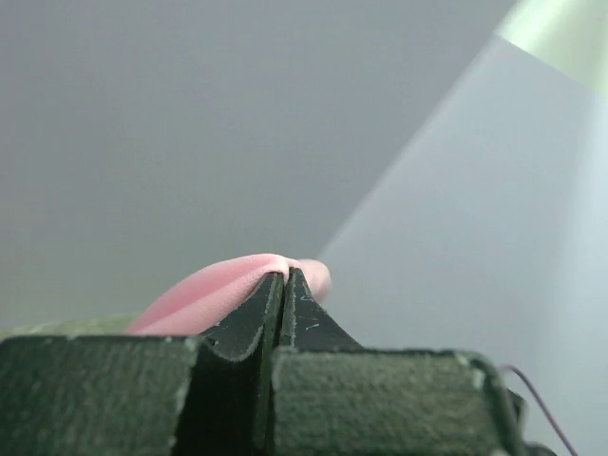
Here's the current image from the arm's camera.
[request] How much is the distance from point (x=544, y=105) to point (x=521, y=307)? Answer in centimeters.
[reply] ~42.9 centimeters
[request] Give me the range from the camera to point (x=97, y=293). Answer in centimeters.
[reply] Maybe 69.6 centimeters.
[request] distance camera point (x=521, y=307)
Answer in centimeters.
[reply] Close to 78.1 centimeters.
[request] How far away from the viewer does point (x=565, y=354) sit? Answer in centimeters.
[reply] Looks like 73.2 centimeters.
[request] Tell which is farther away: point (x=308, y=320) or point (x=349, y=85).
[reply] I think point (x=349, y=85).
